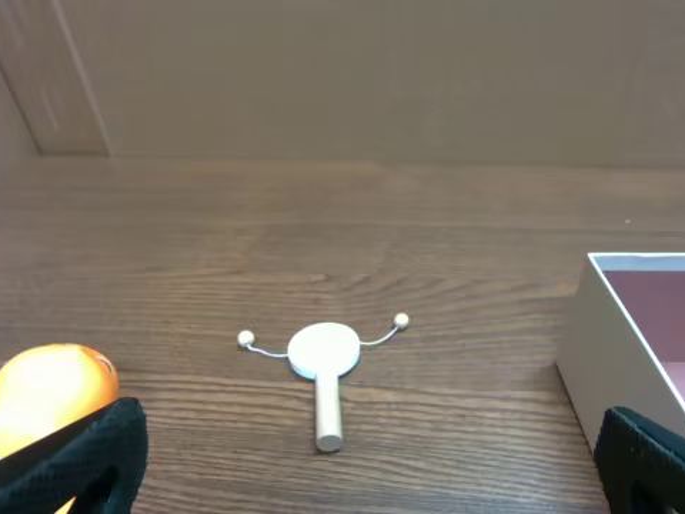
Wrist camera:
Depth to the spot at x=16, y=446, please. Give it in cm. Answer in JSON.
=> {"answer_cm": 22.4}
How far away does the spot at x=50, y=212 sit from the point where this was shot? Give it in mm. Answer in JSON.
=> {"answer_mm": 538}
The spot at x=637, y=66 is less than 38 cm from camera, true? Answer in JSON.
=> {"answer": false}
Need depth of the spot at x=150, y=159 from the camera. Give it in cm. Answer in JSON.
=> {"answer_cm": 65.3}
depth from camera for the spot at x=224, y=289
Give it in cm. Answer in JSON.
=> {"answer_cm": 40.1}
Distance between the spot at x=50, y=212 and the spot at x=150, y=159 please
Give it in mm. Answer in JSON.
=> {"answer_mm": 156}
